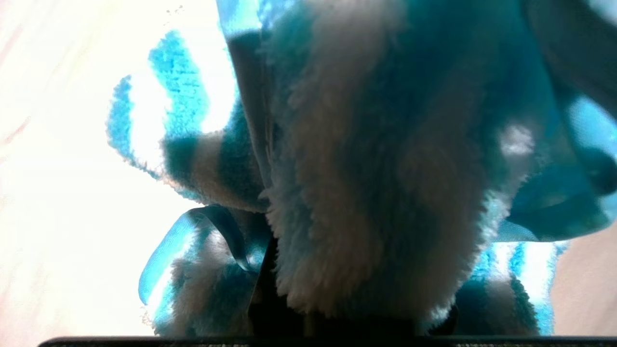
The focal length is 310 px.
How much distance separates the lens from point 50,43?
0.136 m

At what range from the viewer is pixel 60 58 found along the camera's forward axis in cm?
13.6

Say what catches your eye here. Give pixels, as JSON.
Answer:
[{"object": "fluffy cloth", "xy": [366, 169]}]
